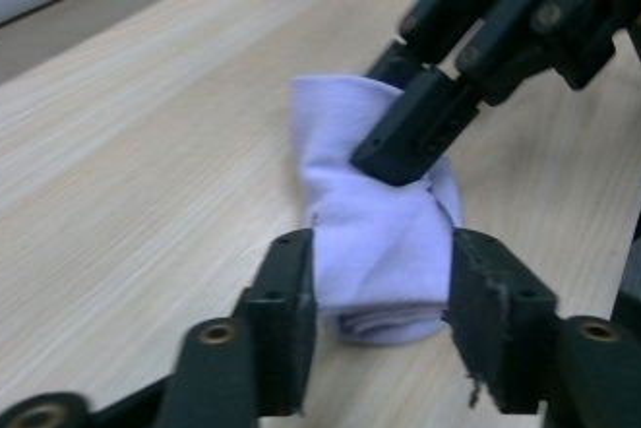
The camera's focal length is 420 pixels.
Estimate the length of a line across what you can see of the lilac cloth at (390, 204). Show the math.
Real size ≈ 5.2 cm
Edges: (306, 217), (457, 194)
Apparent size = √((457 − 306)² + (217 − 194)²) = 153 px
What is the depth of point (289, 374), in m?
0.074
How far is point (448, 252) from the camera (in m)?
0.122
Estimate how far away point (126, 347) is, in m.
0.121
